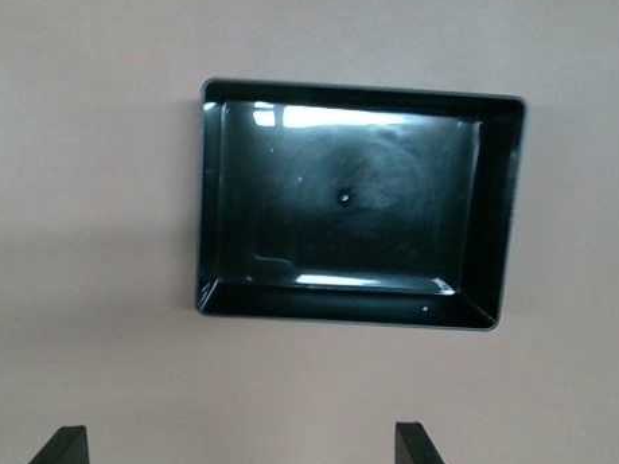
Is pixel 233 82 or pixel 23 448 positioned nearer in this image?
pixel 233 82

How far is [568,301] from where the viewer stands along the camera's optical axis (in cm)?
66.8

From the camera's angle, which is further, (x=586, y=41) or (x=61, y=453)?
(x=586, y=41)

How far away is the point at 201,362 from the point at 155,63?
367 mm

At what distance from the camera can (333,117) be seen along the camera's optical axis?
0.616 metres

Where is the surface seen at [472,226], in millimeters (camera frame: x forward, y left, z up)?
(632, -193, 6)

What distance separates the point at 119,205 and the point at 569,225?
54.7 centimetres

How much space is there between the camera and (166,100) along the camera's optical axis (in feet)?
1.964

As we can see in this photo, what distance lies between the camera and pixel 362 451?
26.93 inches

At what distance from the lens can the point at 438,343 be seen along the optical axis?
2.189 feet

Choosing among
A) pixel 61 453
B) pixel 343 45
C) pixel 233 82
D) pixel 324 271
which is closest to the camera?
pixel 61 453

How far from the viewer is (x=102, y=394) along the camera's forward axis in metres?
0.650

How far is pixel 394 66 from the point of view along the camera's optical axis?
24.04 inches

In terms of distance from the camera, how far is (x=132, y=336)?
0.641 metres

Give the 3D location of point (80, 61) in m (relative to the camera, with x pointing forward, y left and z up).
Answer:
(0.585, 0.264, 0.197)

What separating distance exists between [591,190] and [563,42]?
0.177 meters

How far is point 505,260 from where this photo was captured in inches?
21.84

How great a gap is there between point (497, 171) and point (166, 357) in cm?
45.2

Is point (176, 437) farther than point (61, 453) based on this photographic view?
Yes

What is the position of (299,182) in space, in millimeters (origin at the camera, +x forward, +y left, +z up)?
(626, 13, 59)

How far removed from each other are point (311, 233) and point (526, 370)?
33.0cm

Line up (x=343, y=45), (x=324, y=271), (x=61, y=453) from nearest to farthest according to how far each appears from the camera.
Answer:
(x=61, y=453) < (x=343, y=45) < (x=324, y=271)

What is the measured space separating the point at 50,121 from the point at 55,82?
4.5cm
